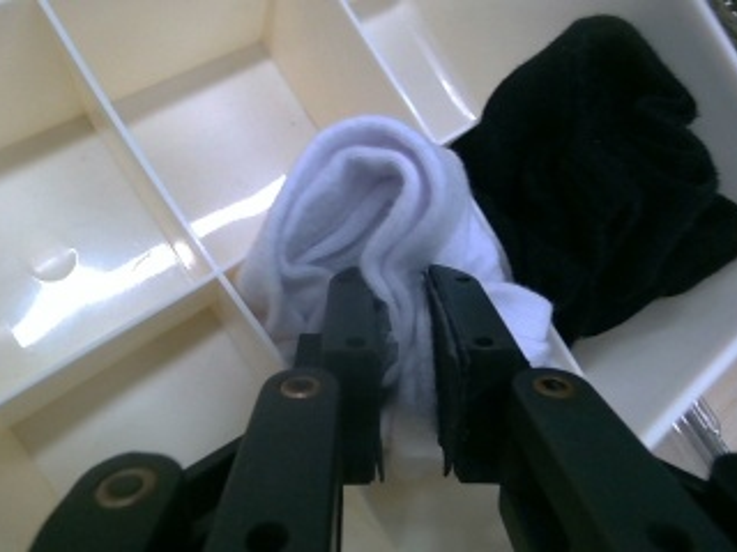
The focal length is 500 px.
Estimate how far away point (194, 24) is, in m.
0.13
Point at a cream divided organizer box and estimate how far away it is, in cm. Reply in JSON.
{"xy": [146, 129], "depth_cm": 14.1}
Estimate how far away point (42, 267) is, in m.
0.13
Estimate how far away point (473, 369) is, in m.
0.07
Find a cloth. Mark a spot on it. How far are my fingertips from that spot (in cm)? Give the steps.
Where the fingertips would meet: at (398, 304), depth ~ 11.2 cm
Cloth: at (616, 221), depth ~ 10.5 cm
Forward = object depth - fingertip depth = 10.5 - 11.2 = -0.7 cm
Right of the fingertips ~ 4.5 cm
Down from the fingertips ~ -1.8 cm
Total distance = sqrt(forward**2 + right**2 + down**2) = sqrt((-0.7)**2 + 4.5**2 + (-1.8)**2) = 4.9 cm
